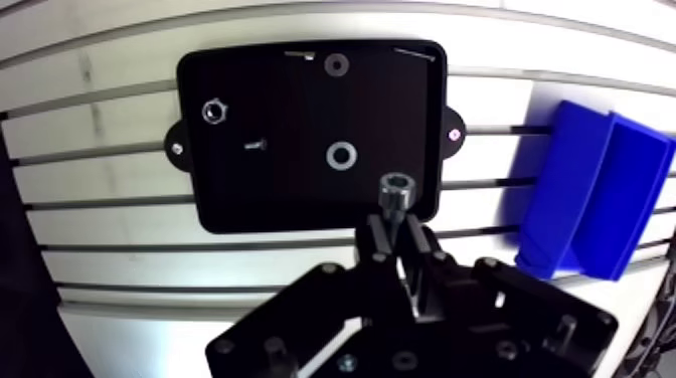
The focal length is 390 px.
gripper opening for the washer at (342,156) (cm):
2.5
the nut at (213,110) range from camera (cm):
28.0
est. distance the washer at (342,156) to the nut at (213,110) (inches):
4.2
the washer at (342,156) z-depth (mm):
304
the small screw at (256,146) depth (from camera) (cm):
29.3
